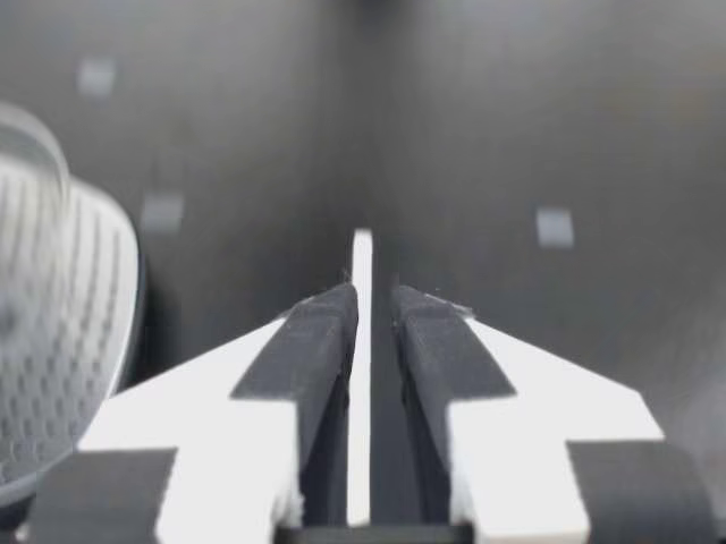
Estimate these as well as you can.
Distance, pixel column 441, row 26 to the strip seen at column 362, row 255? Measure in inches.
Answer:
7.1 inches.
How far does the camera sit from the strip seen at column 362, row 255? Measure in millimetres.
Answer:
376 millimetres.
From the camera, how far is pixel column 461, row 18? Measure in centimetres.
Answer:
46.9 centimetres.
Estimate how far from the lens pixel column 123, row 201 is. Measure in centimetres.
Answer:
38.1 centimetres.
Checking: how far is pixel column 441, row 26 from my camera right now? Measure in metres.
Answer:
0.464 metres.
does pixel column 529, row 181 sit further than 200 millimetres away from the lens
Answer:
Yep.
